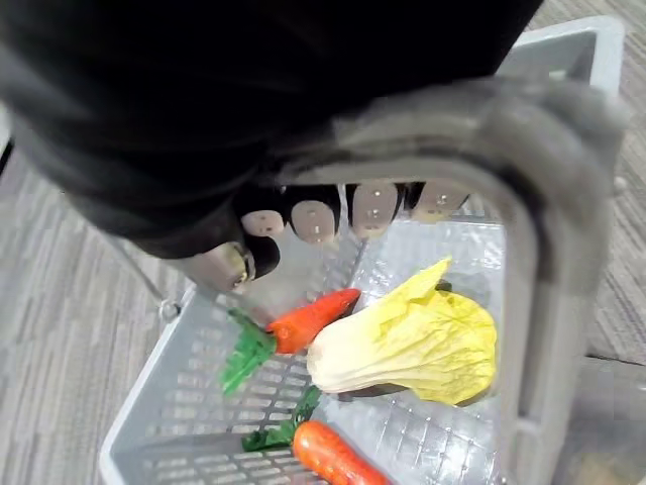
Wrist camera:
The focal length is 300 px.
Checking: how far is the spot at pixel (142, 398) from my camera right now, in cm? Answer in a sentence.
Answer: The spot at pixel (142, 398) has a depth from the camera of 22.3 centimetres.
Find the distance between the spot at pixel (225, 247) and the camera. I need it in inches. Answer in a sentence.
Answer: The depth of the spot at pixel (225, 247) is 3.4 inches.
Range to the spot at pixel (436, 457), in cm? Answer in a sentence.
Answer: In this image, the depth of the spot at pixel (436, 457) is roughly 28.9 centimetres.
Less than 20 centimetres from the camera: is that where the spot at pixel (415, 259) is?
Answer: no
